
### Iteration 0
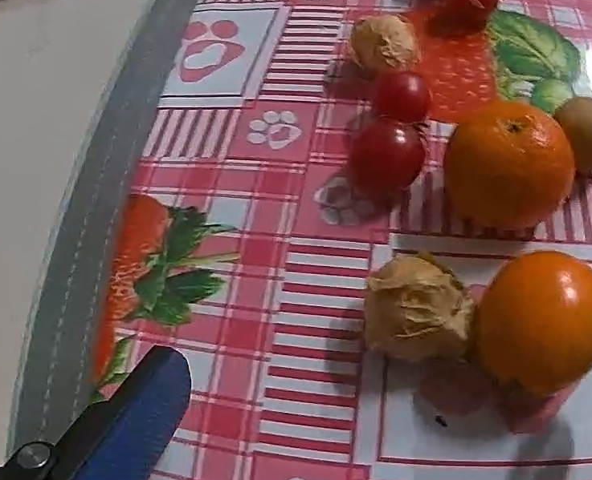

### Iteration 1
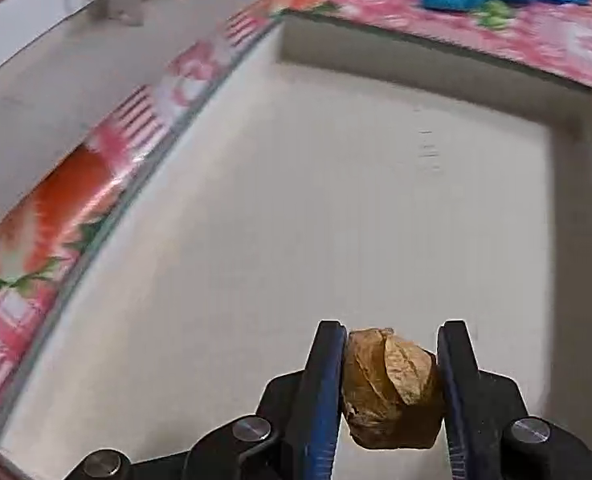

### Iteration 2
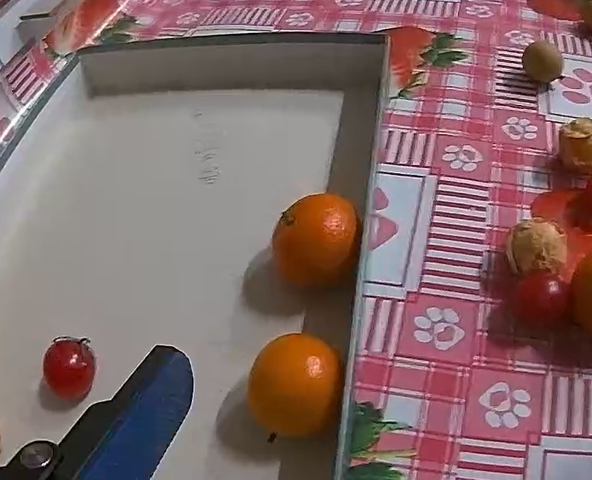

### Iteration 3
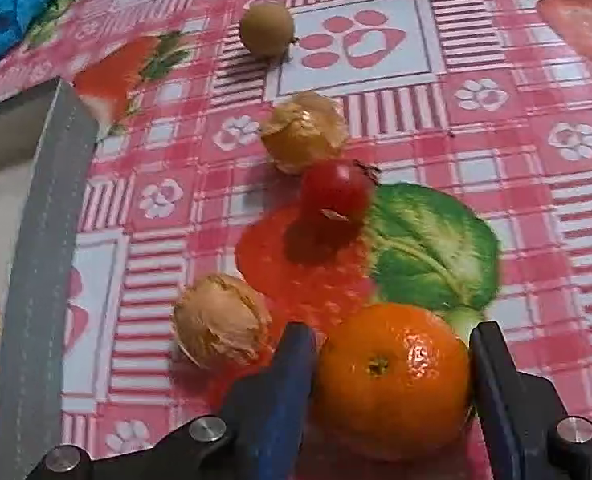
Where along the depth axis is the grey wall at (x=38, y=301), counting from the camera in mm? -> 161
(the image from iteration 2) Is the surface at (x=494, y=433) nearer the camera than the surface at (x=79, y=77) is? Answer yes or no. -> Yes
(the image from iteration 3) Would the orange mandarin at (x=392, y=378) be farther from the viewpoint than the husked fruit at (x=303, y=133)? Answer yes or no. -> No
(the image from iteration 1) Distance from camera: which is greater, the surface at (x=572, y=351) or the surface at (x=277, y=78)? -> surface at (x=277, y=78)
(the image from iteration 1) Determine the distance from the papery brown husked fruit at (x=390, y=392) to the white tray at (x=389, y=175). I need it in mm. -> 168
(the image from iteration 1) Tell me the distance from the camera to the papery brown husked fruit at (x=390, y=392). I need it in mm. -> 101
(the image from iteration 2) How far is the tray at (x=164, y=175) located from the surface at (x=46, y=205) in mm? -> 78
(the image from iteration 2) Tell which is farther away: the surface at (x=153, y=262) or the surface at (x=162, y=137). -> surface at (x=162, y=137)
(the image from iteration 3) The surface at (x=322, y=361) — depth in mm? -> 115
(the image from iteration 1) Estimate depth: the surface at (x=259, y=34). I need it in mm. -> 285
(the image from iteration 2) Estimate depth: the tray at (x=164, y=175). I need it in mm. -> 259
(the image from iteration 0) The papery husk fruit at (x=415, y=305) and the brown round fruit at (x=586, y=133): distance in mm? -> 83
